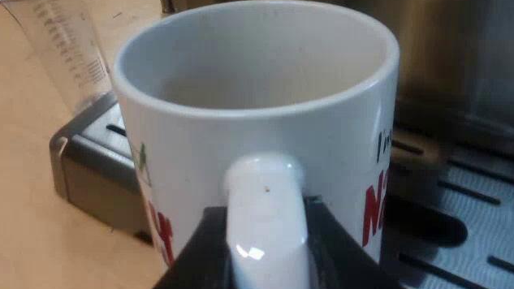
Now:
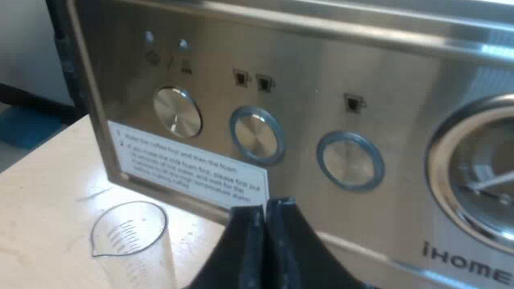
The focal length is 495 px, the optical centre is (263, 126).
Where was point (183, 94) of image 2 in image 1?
out of view
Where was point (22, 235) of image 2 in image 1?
out of view
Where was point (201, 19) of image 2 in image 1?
out of view
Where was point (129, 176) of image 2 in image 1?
out of view
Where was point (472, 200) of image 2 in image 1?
out of view
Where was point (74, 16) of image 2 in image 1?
out of view
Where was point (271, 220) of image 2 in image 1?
on the gripper
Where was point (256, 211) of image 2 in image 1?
on the gripper
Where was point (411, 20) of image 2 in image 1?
out of view
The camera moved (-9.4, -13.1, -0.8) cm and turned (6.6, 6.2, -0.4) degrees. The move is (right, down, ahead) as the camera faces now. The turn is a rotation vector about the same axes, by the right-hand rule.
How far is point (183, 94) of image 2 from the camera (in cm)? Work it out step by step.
Same point in image 1: out of view, so can't triangulate
Depth by eye: about 16.1 cm
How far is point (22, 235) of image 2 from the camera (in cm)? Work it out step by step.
Same point in image 1: out of view, so can't triangulate
Depth by eye: about 49.4 cm
